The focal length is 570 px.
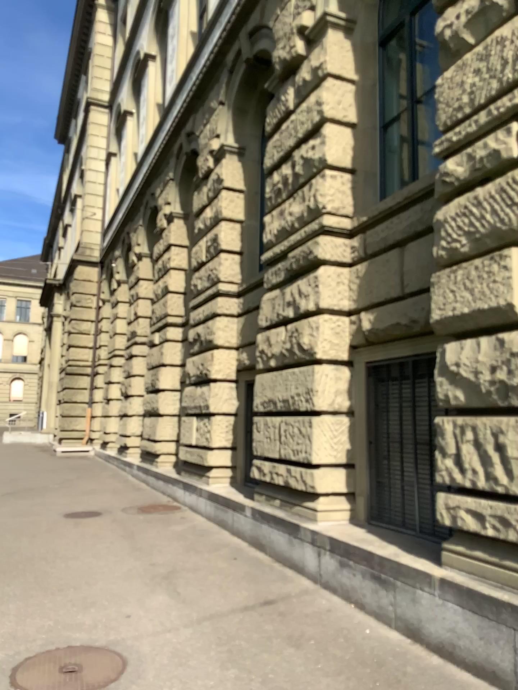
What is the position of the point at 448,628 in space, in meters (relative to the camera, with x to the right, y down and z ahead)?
(1.16, 1.77, 3.46)

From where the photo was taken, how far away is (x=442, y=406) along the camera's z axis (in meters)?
3.90

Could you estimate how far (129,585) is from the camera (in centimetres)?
462

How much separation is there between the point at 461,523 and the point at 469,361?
1.04m

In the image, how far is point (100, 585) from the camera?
4609mm

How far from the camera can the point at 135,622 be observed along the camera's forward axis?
13.0ft

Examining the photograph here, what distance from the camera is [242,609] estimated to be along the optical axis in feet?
13.8

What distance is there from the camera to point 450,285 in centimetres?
383

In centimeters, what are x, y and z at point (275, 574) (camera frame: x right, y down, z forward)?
(15, 205, 491)

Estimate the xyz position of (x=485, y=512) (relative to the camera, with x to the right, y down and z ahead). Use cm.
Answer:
(139, 107, 348)

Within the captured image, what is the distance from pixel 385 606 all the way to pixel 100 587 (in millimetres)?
2241

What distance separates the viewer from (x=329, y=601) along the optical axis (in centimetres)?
445

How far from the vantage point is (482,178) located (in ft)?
12.5

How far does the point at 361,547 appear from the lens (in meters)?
4.32
